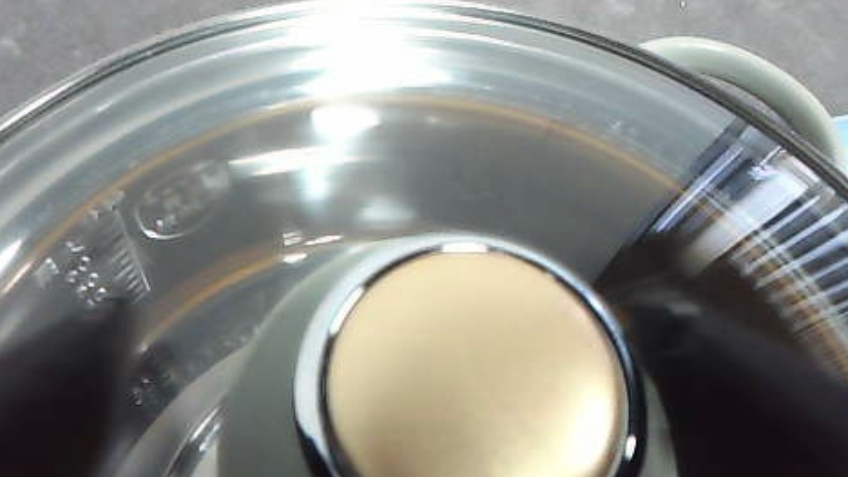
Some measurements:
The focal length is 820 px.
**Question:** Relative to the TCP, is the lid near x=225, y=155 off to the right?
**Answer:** no

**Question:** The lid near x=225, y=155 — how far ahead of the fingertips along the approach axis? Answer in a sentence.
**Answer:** The forward distance from the fingertips along the gripper's pointing direction to the lid near x=225, y=155 is 7.8 cm.

